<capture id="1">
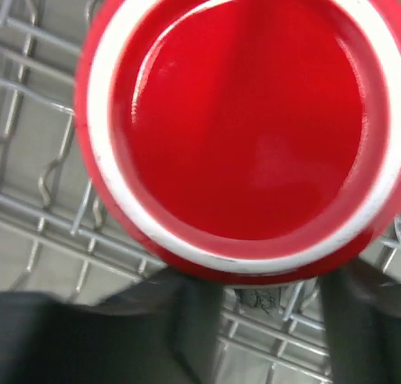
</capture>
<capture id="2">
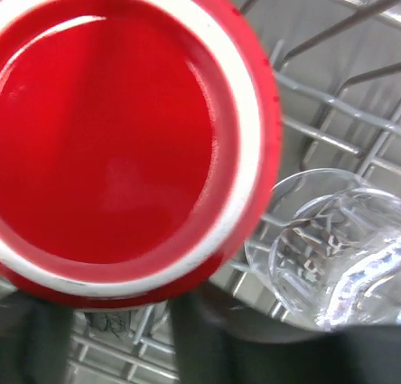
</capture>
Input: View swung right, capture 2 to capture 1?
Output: no
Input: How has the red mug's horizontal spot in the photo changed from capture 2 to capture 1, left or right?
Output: right
